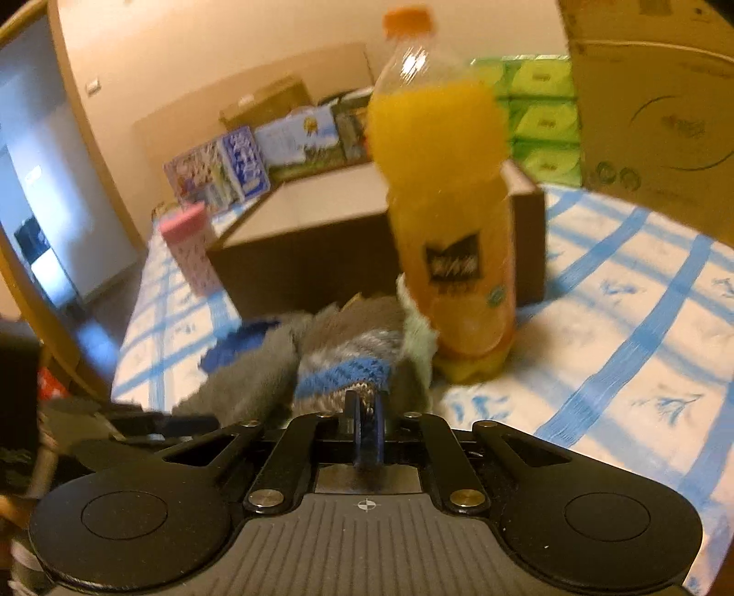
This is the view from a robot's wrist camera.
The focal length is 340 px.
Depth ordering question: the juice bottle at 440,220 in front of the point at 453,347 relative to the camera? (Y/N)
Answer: Y.
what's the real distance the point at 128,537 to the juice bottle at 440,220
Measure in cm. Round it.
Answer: ~20 centimeters
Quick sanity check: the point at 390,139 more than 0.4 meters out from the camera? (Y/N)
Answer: N.
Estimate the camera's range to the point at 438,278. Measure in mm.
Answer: I'd say 220 millimeters.
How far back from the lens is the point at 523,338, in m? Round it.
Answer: About 0.29 meters from the camera.
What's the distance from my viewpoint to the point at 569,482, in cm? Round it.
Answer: Estimated at 6 centimeters.
